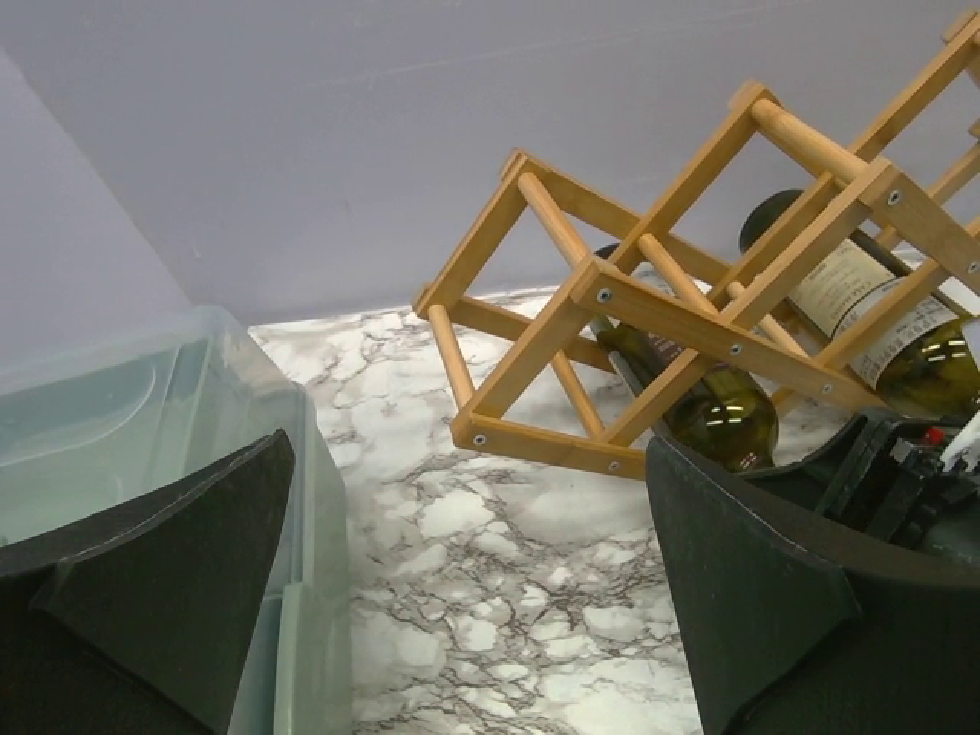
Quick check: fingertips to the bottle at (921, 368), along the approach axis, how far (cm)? Around 15.8 centimeters
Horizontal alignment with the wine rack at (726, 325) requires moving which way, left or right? Right
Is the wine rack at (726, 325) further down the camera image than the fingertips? No
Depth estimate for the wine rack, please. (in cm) Around 32.2 centimeters
